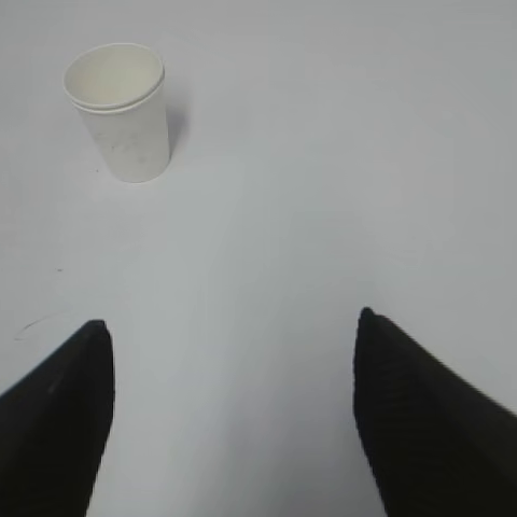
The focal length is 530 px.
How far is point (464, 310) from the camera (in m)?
0.350
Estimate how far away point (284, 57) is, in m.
0.525
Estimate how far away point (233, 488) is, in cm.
29.4
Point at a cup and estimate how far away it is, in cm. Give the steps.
Position in the image: (120, 111)
Edges: (111, 44), (122, 179)
Apparent size = sqrt((122 - 111)^2 + (179 - 44)^2) = 135 px
True size ≈ 10.1 cm
Depth = focal length * true size / apparent size = 530 * 10.1 / 135 = 39.7 cm
